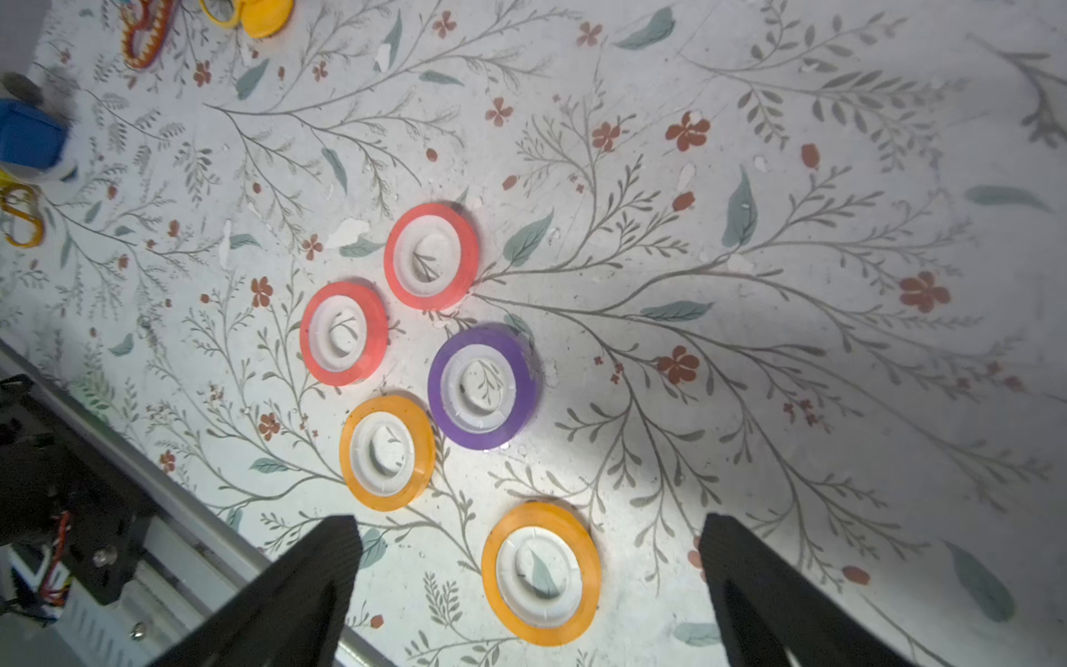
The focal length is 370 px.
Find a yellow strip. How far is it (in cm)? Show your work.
Location: (539, 515)
Opposite edges: (481, 565), (601, 582)
Size in pixels = √((601 − 481)² + (582 − 565)²) = 121 px
Actual size ≈ 5.5 cm
Distance = focal length × actual size / size in pixels = 370 × 5.5 / 121 = 16.8 cm
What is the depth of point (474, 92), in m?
0.202
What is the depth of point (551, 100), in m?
0.188
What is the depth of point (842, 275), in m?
0.146
